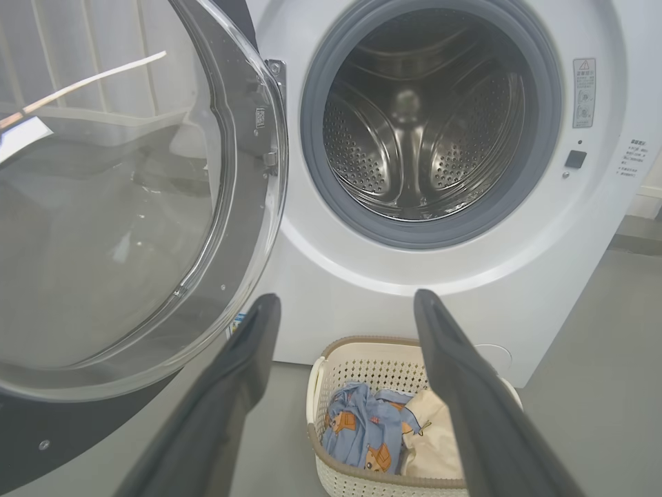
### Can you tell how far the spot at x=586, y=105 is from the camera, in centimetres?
Around 38.3 cm

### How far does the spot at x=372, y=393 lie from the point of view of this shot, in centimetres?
Around 60.6 cm

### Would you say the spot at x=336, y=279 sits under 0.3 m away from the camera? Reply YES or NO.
NO

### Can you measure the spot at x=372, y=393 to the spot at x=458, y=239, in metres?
Around 0.312 m

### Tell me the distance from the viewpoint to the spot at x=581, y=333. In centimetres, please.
Around 79.2 cm

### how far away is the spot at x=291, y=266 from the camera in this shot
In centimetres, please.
Around 53.0 cm

